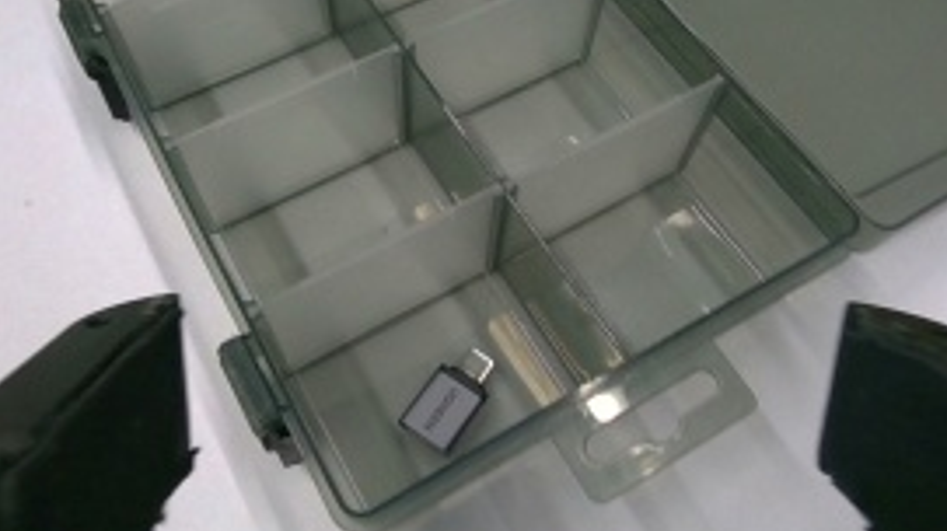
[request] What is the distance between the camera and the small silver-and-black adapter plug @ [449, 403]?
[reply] about 7.3 in
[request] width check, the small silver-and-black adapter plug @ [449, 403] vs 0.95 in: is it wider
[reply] no
